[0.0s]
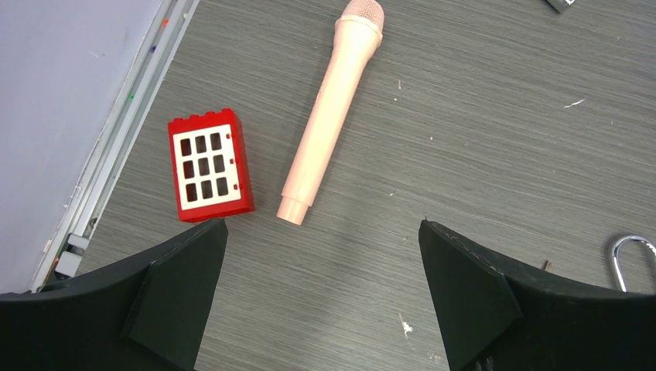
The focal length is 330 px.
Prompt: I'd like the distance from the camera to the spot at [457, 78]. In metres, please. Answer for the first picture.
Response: approx. 0.357 metres

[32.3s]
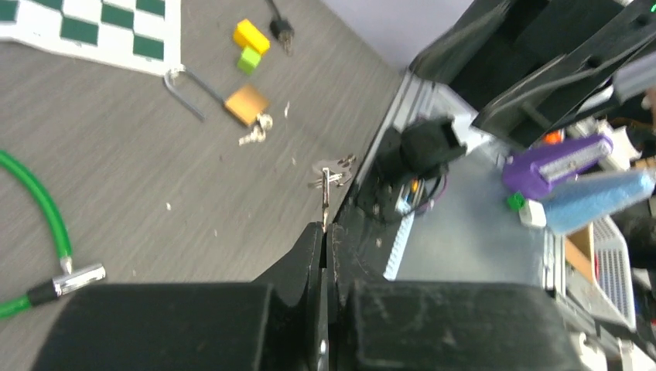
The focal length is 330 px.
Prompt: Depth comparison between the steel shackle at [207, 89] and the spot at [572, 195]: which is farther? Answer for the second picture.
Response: the spot at [572, 195]

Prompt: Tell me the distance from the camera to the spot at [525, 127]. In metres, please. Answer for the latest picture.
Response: approx. 0.218 metres

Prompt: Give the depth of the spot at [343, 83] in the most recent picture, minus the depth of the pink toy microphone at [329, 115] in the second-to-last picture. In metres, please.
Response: 0.302 metres

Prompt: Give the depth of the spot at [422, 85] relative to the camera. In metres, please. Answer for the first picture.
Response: approx. 0.356 metres

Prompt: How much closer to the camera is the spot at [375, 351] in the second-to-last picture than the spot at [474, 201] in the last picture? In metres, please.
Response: 0.401 metres

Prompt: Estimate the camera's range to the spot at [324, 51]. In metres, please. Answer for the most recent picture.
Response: approx. 0.623 metres

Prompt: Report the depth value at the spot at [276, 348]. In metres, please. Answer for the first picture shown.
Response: approx. 0.312 metres

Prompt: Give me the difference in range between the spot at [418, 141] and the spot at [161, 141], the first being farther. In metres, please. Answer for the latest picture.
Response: approx. 0.068 metres

